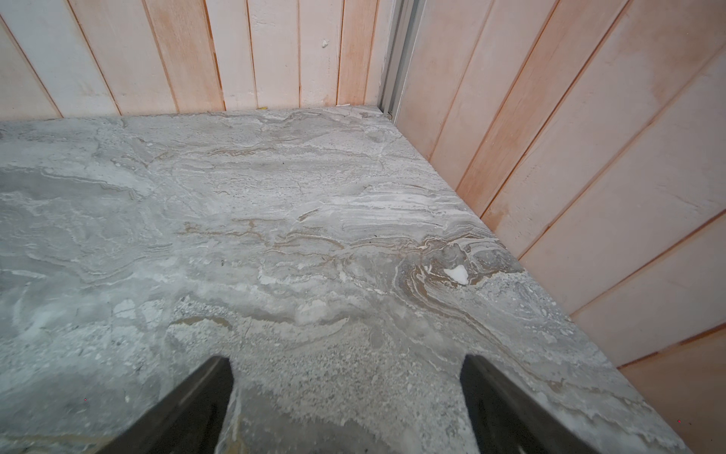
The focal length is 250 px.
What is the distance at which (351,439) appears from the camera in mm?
140

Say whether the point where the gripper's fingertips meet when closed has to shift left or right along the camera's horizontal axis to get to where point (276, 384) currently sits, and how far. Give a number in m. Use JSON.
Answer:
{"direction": "left", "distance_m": 0.045}

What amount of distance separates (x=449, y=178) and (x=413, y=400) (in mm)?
301

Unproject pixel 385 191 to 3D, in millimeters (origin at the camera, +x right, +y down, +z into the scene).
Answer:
(39, -36, 293)

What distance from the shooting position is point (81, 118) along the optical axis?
0.321 metres

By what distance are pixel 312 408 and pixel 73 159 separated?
331mm

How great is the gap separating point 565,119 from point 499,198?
99 millimetres

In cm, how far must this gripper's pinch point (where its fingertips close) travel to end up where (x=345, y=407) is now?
7.3

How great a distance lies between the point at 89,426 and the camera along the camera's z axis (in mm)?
130

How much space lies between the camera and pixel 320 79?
15.42 inches

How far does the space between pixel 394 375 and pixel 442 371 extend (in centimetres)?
3.3

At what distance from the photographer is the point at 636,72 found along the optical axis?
0.638 feet

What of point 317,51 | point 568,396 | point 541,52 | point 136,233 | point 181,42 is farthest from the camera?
point 317,51

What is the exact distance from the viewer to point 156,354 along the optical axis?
155 mm

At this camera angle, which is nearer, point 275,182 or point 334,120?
point 275,182

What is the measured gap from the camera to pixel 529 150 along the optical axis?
0.274 meters

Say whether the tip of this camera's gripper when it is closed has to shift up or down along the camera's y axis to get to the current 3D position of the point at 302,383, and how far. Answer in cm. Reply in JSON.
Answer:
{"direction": "down", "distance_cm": 3.9}

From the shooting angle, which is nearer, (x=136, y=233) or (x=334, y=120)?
(x=136, y=233)

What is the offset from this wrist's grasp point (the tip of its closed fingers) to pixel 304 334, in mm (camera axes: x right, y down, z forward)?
(-33, 19, 80)

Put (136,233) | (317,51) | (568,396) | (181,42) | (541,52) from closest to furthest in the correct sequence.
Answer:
(568,396) → (136,233) → (541,52) → (181,42) → (317,51)

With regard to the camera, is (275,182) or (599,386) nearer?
(599,386)

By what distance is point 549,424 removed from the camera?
0.062m

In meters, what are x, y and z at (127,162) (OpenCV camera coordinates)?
(-0.237, -0.062, 0.270)

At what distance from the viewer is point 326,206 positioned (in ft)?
0.869

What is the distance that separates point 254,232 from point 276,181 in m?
0.072

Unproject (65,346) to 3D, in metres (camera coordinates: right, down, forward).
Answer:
(-0.171, 0.068, 0.152)

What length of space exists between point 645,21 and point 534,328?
22.7 cm
